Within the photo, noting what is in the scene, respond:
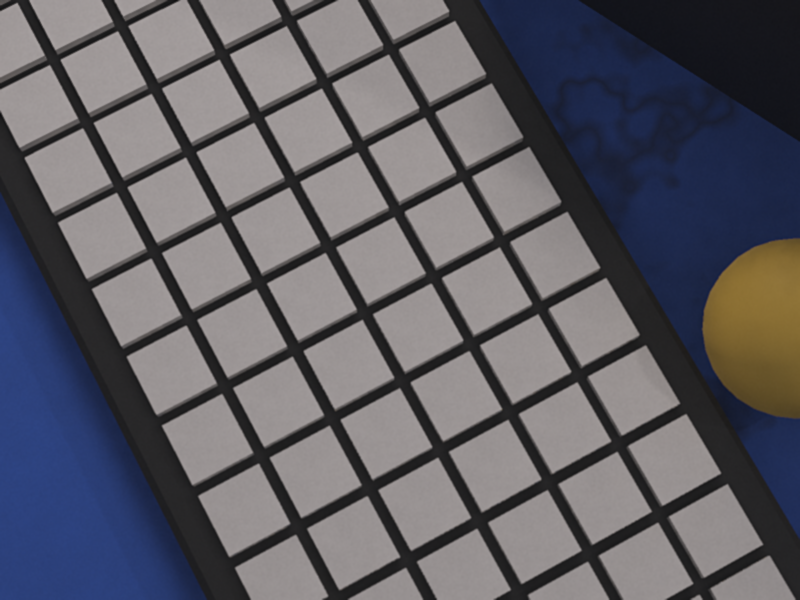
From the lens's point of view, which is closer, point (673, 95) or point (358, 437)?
point (358, 437)

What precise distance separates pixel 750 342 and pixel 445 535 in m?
0.08

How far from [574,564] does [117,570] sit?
0.363 ft

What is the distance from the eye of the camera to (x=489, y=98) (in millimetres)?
405

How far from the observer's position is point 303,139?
40.2 centimetres

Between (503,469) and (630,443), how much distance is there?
0.03 m

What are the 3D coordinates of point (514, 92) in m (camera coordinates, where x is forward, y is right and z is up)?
(0.408, 0.029, 0.052)

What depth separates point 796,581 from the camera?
380 mm

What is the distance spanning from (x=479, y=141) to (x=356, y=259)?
0.140ft

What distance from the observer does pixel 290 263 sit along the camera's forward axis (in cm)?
39.8

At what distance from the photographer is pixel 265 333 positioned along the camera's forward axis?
0.39m

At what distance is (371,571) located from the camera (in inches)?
14.87

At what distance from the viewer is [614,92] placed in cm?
42.3

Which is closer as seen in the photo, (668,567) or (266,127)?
(668,567)

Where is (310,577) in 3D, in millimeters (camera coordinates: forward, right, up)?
(377, -21, -65)

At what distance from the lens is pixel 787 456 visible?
0.40 m

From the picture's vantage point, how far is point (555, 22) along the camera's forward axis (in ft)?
1.40

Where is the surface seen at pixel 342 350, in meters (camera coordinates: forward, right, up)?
(0.390, -0.014, -0.012)

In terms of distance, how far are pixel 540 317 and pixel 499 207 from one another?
29 mm

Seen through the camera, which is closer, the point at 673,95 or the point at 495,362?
the point at 495,362
